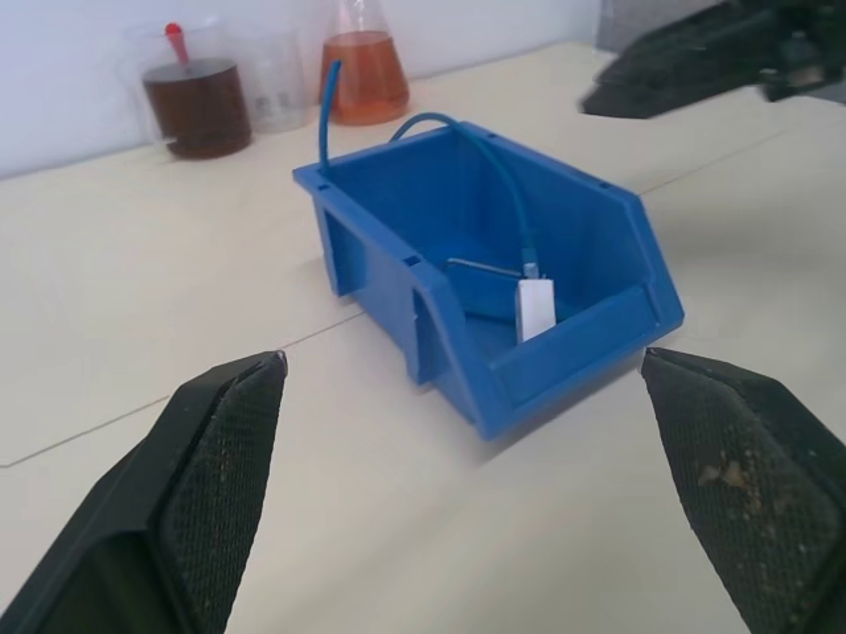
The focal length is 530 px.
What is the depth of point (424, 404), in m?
0.286
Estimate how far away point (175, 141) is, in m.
0.577
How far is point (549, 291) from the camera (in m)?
0.283
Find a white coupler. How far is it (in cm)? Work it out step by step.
Location: (537, 311)
Endpoints: (517, 311), (554, 309)
Span in the image = sqrt((554 - 517)^2 + (311 - 309)^2) = 37 px
Actual span: about 2.0 cm
Distance from the camera = focal length * actual span / span in the image = 530 * 2.0 / 37 = 28.6 cm
